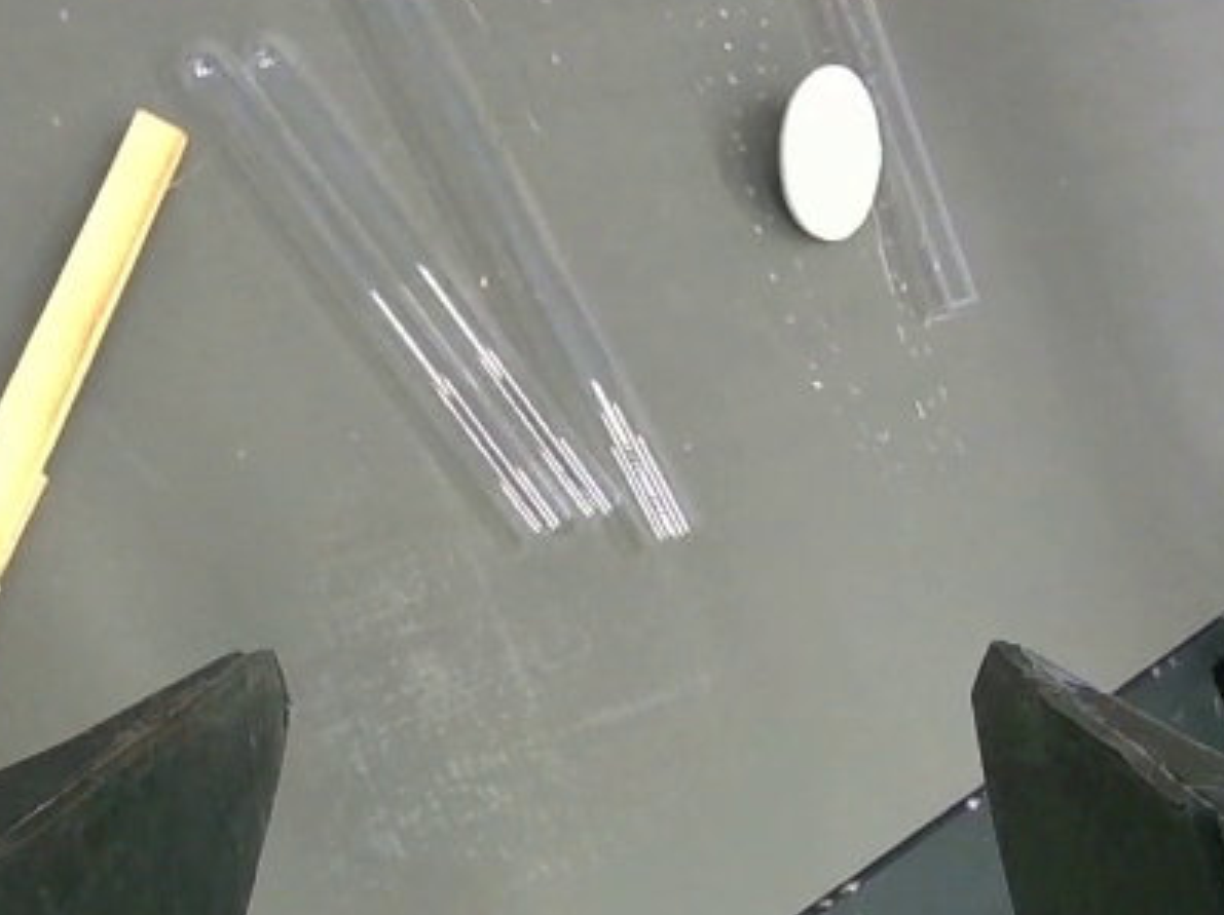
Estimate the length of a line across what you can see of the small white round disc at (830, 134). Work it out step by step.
Actual size ≈ 5.3 cm
Edges: (830, 66), (830, 241)
Size in the image = 241 - 66 = 175 px
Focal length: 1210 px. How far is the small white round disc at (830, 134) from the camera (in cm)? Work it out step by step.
Distance from the camera = focal length × actual size / size in the image = 1210 × 5.3 / 175 = 36.6 cm
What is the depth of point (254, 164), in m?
0.299
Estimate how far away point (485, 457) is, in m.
0.313
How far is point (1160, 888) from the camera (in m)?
0.096
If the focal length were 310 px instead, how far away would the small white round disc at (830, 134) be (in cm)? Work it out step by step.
Distance from the camera = focal length × actual size / size in the image = 310 × 5.3 / 175 = 9.4 cm
